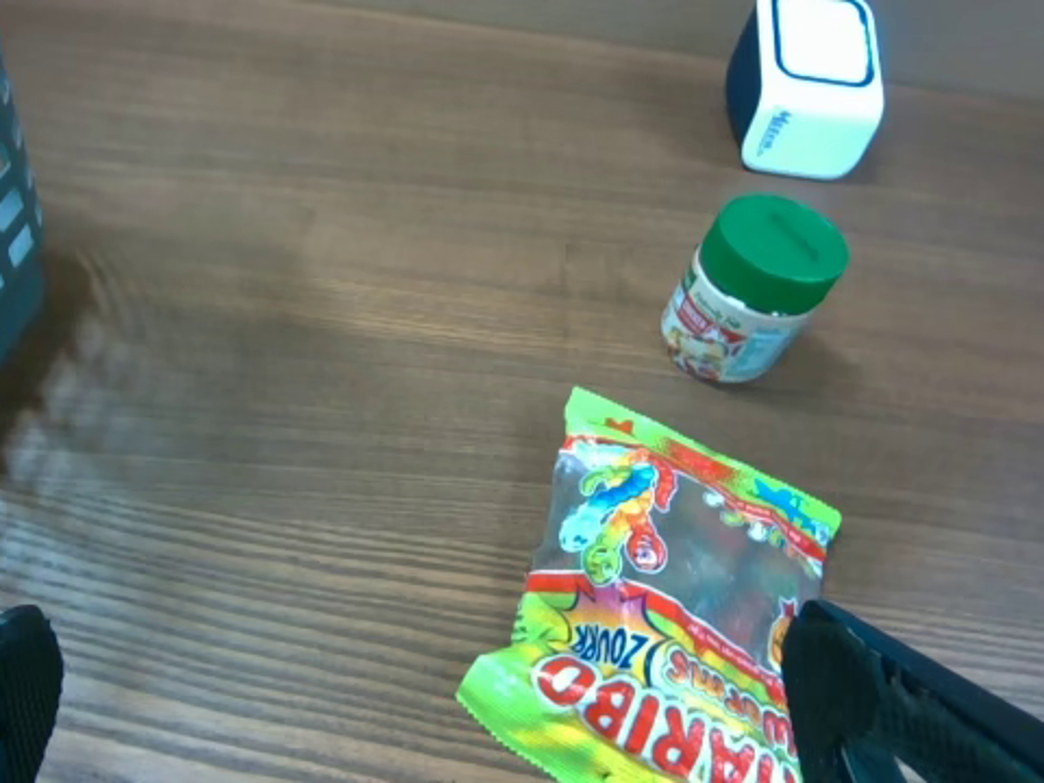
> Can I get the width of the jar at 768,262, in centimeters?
Just about 6.4 cm.
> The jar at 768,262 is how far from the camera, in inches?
About 13.3 in from the camera.
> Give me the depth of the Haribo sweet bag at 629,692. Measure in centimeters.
About 25.8 cm from the camera.
